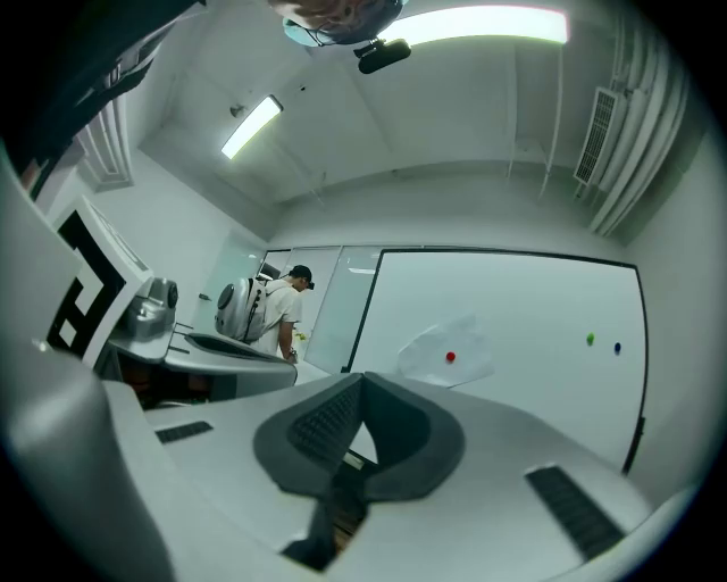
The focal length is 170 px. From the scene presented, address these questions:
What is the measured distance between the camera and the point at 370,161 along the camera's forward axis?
2.043 meters

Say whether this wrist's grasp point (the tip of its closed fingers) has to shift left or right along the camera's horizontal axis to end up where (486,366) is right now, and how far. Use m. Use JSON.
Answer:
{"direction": "right", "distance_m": 0.391}

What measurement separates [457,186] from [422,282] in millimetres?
2039

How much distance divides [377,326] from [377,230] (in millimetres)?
1800

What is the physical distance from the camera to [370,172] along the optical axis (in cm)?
220.9

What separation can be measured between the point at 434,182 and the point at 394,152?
69.8cm

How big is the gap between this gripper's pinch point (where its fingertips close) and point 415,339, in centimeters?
51.7

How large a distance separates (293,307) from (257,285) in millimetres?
291

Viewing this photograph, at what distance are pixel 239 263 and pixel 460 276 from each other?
3712 millimetres

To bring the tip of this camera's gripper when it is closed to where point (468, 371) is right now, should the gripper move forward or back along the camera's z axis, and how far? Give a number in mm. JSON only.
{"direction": "forward", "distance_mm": 359}

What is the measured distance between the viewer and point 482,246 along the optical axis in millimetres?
1535

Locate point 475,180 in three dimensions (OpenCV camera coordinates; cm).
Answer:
(146.3, -140.7, 180.9)

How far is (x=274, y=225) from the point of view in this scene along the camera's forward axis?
3.466 metres

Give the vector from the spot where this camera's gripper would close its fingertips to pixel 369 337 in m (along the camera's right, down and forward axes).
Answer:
(0.029, 0.153, 0.578)

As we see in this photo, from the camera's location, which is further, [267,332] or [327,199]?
[327,199]

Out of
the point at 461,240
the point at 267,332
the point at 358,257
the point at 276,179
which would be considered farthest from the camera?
the point at 276,179

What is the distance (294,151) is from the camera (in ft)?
6.769

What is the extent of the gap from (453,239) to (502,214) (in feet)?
2.182

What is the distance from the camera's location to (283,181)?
269.7cm

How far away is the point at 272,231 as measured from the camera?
344.8cm

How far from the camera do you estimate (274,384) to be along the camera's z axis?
10.7cm

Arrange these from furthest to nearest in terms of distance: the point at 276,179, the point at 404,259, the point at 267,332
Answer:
1. the point at 276,179
2. the point at 267,332
3. the point at 404,259

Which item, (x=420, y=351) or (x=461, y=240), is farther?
(x=461, y=240)

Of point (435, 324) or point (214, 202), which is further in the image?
point (214, 202)

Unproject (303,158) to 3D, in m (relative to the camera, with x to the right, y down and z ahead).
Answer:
(-0.919, -1.951, 2.168)

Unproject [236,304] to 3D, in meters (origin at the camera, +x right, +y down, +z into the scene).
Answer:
(-0.806, 0.109, 0.935)

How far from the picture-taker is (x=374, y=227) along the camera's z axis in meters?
2.262
